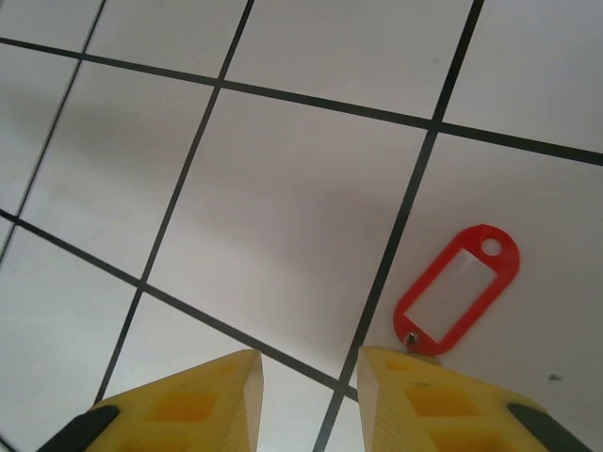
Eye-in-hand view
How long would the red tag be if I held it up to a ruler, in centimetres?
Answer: 4.9cm
